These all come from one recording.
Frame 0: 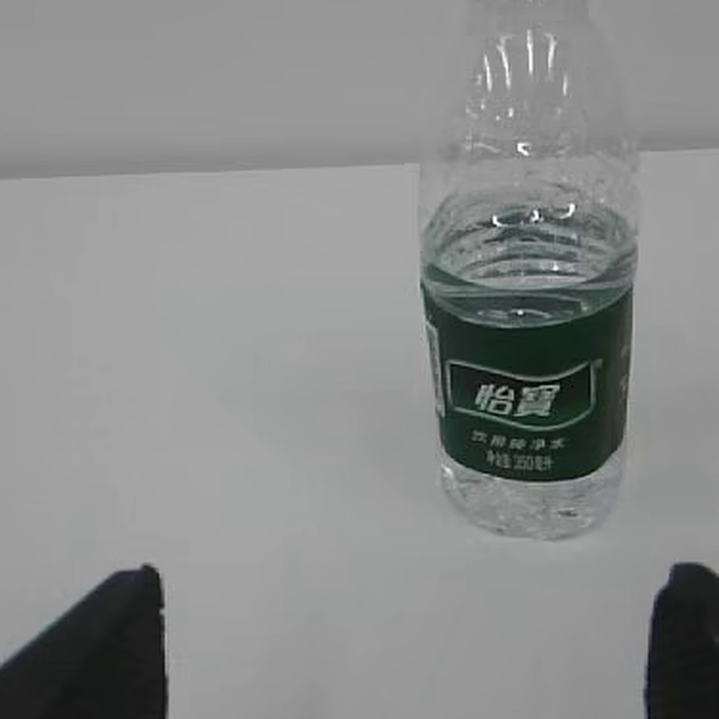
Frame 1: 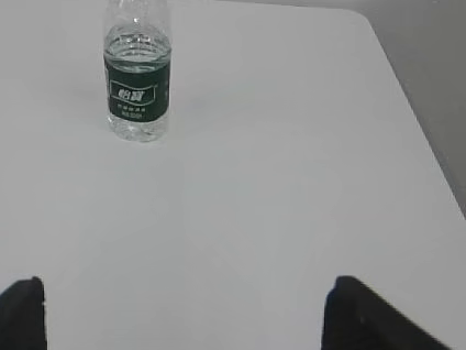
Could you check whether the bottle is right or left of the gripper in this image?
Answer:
left
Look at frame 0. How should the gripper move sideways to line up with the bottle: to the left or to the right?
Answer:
right
